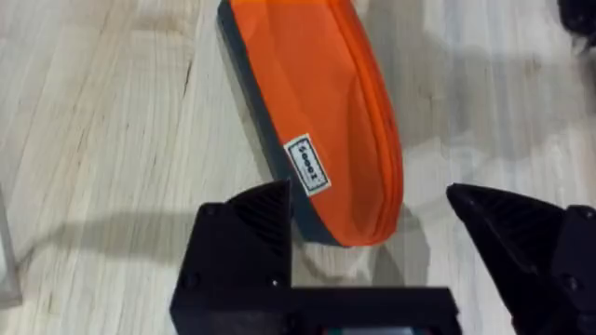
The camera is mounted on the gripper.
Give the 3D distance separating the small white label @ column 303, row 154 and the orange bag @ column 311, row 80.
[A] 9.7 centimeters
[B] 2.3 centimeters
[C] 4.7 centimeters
[C] 4.7 centimeters

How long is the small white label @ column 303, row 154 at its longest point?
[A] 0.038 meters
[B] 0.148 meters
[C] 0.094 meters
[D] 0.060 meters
[A] 0.038 meters

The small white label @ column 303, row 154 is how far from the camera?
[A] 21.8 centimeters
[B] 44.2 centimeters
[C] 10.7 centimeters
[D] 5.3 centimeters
[A] 21.8 centimeters

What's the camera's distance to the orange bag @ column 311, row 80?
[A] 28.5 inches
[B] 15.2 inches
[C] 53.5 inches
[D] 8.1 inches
[D] 8.1 inches

